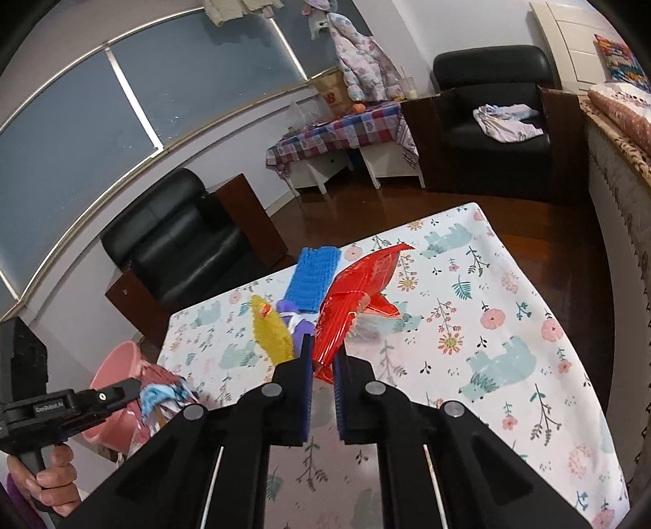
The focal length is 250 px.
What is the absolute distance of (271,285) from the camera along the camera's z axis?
13.59 inches

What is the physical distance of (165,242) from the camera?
133.4 cm

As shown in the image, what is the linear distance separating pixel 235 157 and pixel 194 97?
650mm

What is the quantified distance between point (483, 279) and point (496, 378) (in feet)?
0.337

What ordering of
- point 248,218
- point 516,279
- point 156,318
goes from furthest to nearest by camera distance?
point 248,218, point 156,318, point 516,279

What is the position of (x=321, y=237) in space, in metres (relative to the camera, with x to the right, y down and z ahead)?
(-0.023, -0.161, 1.492)

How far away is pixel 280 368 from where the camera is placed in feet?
0.310

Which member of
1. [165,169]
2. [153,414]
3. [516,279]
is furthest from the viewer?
[165,169]

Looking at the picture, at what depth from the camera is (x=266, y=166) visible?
206.0 cm

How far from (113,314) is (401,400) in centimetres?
206.2

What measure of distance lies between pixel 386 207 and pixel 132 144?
1.801 m

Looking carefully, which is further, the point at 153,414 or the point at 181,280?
the point at 181,280

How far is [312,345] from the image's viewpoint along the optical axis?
10.7 centimetres

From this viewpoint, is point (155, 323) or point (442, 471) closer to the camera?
point (442, 471)

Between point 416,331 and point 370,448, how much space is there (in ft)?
0.351

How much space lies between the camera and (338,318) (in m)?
0.112

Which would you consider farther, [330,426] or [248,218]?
[248,218]

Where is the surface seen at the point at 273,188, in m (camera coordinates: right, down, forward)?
(-0.460, -0.677, 2.155)

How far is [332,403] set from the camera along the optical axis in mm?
188

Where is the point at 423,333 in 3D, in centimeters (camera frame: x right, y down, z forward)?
(8.5, 5.9, 20.2)

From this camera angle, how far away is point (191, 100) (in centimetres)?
145.8

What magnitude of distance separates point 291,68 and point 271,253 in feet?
6.522

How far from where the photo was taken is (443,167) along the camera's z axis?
1163 millimetres
